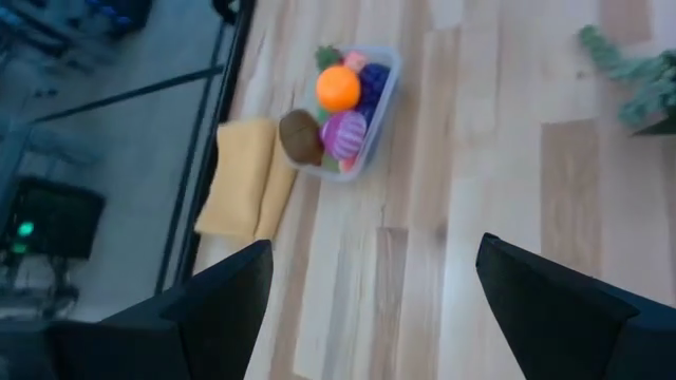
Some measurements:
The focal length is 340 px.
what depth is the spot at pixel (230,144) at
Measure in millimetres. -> approx. 530 millimetres
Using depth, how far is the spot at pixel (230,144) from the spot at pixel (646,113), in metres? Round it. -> approx. 0.49 metres
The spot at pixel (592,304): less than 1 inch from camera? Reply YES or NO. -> NO
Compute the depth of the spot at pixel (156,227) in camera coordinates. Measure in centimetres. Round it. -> approx. 204 centimetres
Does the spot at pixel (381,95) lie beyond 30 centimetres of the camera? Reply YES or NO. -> YES
